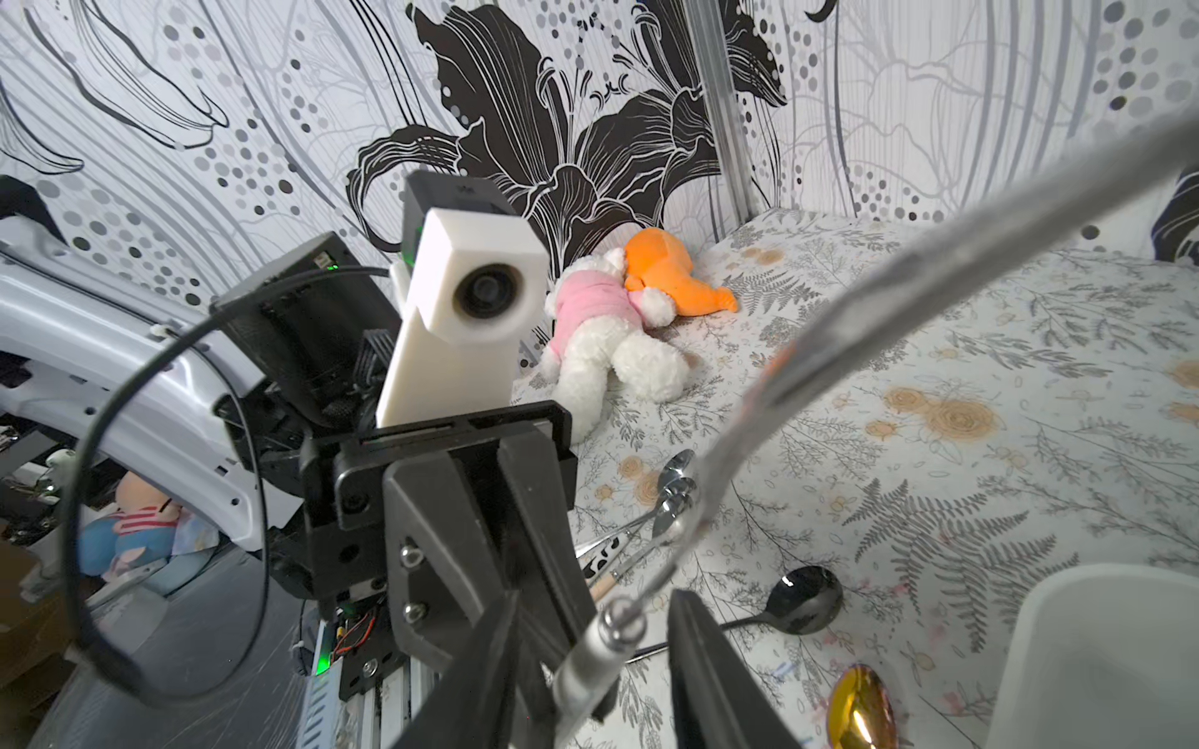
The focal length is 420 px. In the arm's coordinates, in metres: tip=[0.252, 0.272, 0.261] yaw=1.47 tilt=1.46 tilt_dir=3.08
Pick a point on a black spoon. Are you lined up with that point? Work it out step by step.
Black spoon: at (804, 599)
Going straight down, the gripper lands at: (596, 614)
Gap right in the image ≈ 0.062 m
Gap up in the image ≈ 0.108 m
Image right, in the arm's axes = (cos(yaw), sin(yaw)) = (cos(1.47), sin(1.47)) = (0.101, 0.995)
Image up, in the arm's axes = (-sin(yaw), cos(yaw)) = (-0.995, 0.101)
Move = gap right × image right + gap up × image up = 0.062 × (0.101, 0.995) + 0.108 × (-0.995, 0.101) = (-0.101, 0.073) m
New position = tip + move = (0.252, 0.272) + (-0.101, 0.073) = (0.151, 0.345) m
Length of the move = √((-0.101)² + 0.073²) = 0.125 m
Lined up (within 0.02 m)? 0.125 ≥ 0.02, so no
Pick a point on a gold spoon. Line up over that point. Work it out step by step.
Gold spoon: at (859, 706)
Going straight down, the gripper lands at: (596, 614)
Gap right in the image ≈ 0.069 m
Gap up in the image ≈ 0.049 m, after correcting for the viewing angle (in raw pixels, the point is below the landing spot)
Image right, in the arm's axes = (cos(yaw), sin(yaw)) = (cos(1.47), sin(1.47)) = (0.101, 0.995)
Image up, in the arm's axes = (-sin(yaw), cos(yaw)) = (-0.995, 0.101)
Move = gap right × image right + gap up × image up = 0.069 × (0.101, 0.995) + 0.049 × (-0.995, 0.101) = (-0.042, 0.074) m
New position = tip + move = (0.252, 0.272) + (-0.042, 0.074) = (0.210, 0.346) m
Length of the move = √((-0.042)² + 0.074²) = 0.085 m
Lined up before moving (within 0.02 m)? 0.085 ≥ 0.02, so no
